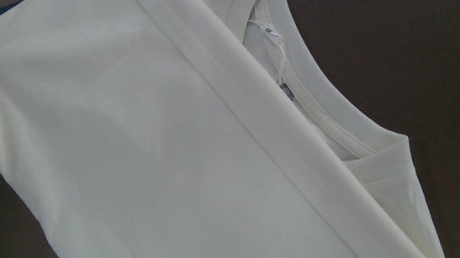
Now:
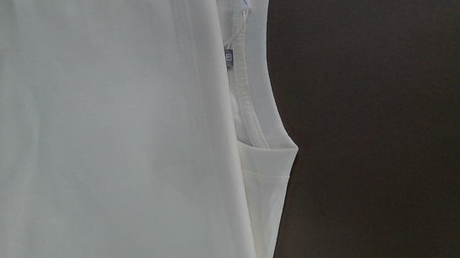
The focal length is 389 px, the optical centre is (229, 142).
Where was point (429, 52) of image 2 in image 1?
out of view
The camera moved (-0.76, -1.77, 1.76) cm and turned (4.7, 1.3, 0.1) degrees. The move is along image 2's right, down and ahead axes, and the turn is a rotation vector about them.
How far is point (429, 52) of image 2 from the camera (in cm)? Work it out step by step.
Match in image 1: out of view, so can't triangulate
Depth by eye ≈ 26.9 cm
